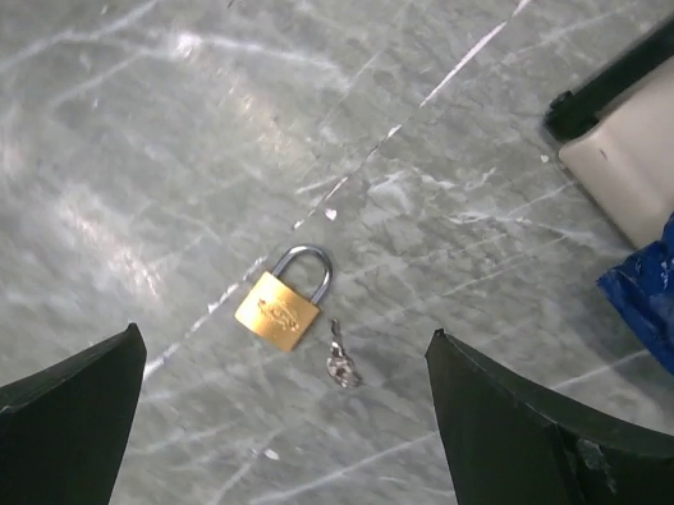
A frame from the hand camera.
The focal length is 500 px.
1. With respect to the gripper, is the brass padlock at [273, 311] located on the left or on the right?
Left
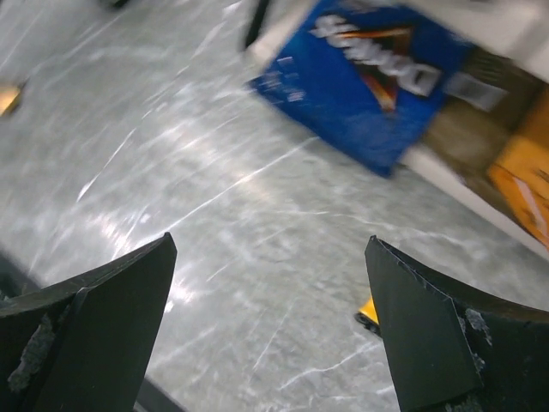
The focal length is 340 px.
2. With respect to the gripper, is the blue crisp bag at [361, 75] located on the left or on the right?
Right
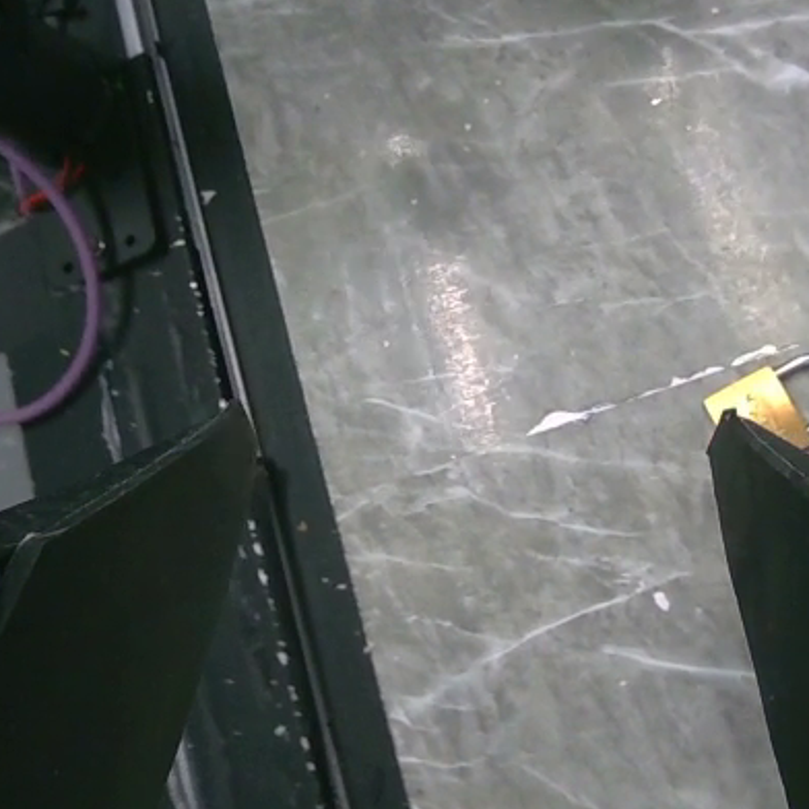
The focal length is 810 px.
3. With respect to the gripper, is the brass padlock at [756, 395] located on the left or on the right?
Right
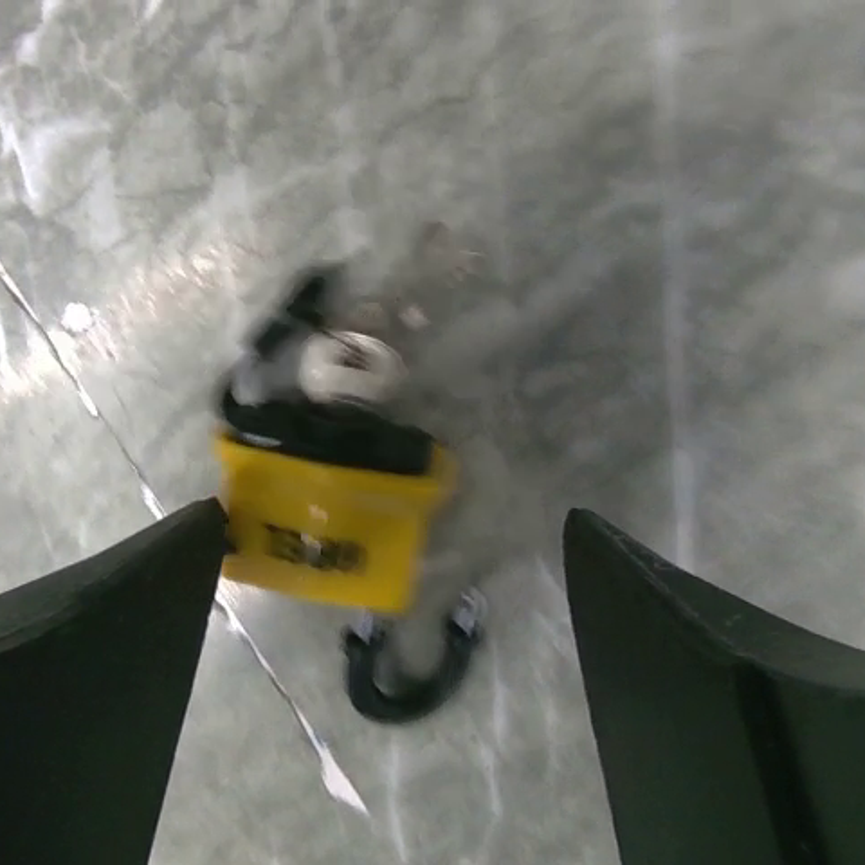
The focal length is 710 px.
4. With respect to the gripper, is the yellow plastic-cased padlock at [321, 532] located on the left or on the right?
Left
